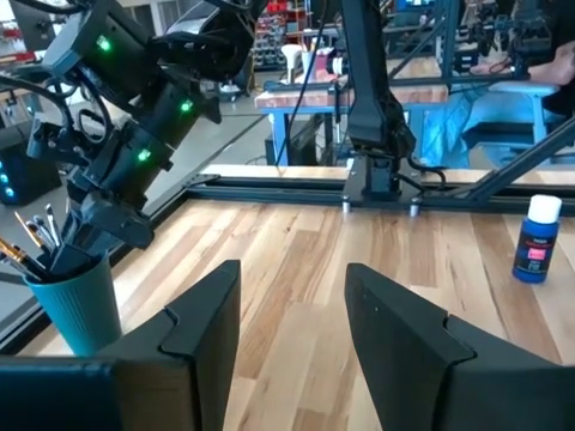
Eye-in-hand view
Input: Which is more close to camera, the point at (302, 78) or the point at (260, 157)?
1: the point at (260, 157) 2: the point at (302, 78)
Output: 2
Input: Depth to the point at (22, 202), please.
1: 329 mm 2: 685 mm 3: 2967 mm 4: 1425 mm
Output: 3
Input: Can you tell how far the point at (117, 19) is from the camera?
1: 562 mm 2: 300 mm
Output: 2
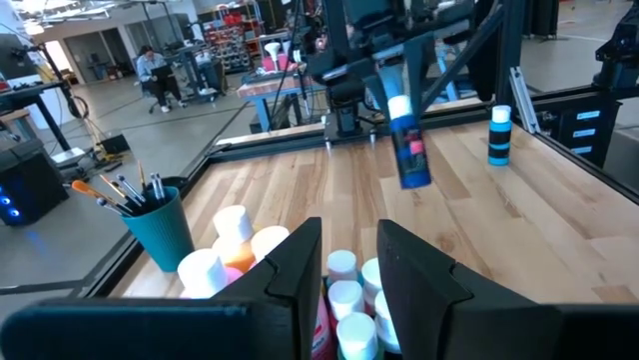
Input: Which is more close to camera, the point at (513, 156) or the point at (398, 302)?
1: the point at (513, 156) 2: the point at (398, 302)
Output: 2
Input: Depth to the point at (21, 332), please.
1: 147 mm 2: 17 mm 3: 35 mm 4: 72 mm
Output: 3
Input: Can you tell how far the point at (340, 117) is from the camera?
1: 775 mm 2: 418 mm
Output: 1
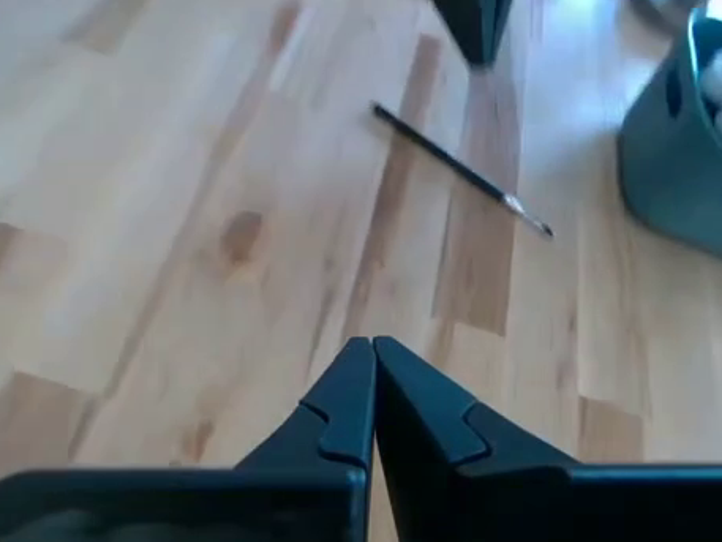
Input: Which is more close to camera, the point at (89, 180) or the point at (703, 354)?
1: the point at (89, 180) 2: the point at (703, 354)
Output: 1
Input: Depth to the point at (443, 160), please.
1: 705 mm 2: 336 mm
Output: 2
Input: Can you tell how far the point at (242, 261) is from the camera?
1: 122 mm 2: 263 mm
Output: 2
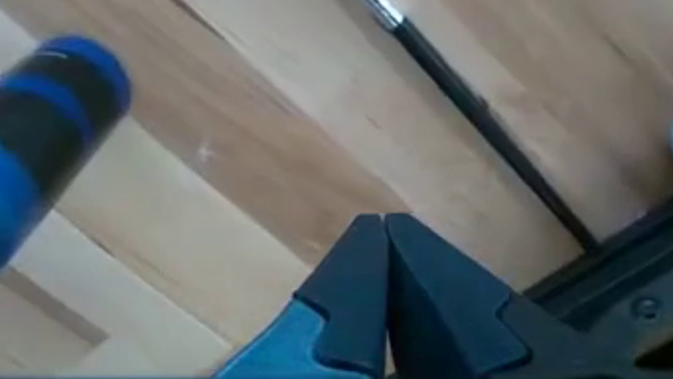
Input: Which is more close to camera, the point at (206, 34) or the point at (537, 348)?
1: the point at (206, 34) 2: the point at (537, 348)
Output: 2
Input: Depth to the point at (454, 127), please.
1: 343 mm 2: 202 mm
Output: 2
Input: Can you tell how far the point at (208, 314) is from the camera?
1: 625 mm 2: 163 mm 3: 399 mm 4: 255 mm
Output: 4
